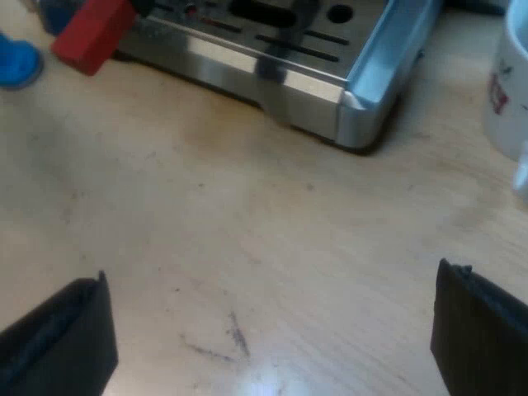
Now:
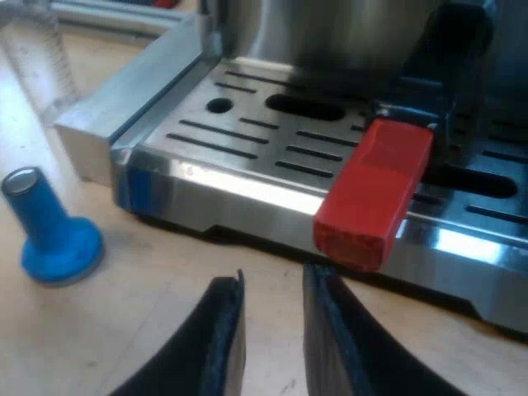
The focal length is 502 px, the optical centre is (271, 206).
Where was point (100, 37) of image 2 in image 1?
out of view
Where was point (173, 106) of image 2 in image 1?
out of view
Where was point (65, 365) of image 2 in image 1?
[16, 139]
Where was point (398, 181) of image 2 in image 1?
[97, 26]
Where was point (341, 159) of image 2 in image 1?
out of view
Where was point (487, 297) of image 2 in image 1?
[264, 100]
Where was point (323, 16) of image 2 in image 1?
out of view
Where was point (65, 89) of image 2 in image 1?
out of view
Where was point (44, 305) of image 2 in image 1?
[5, 102]
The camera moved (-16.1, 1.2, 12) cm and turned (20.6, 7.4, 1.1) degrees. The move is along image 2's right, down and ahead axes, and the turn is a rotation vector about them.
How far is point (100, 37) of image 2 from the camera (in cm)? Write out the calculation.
In image 1: out of view, so can't triangulate
Depth ≈ 55.2 cm
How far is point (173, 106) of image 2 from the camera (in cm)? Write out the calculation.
In image 1: out of view, so can't triangulate
Depth ≈ 35.5 cm
